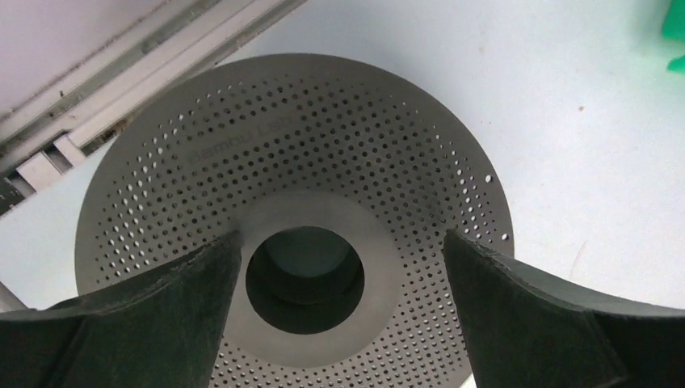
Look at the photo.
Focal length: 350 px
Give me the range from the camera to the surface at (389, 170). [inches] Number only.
5.9

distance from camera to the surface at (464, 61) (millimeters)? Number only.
208

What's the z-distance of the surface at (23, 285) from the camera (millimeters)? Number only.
215

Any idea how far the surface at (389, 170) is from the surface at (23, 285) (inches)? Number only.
9.4

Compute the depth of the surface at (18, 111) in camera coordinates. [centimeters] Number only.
20.6

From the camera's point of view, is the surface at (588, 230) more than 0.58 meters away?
no

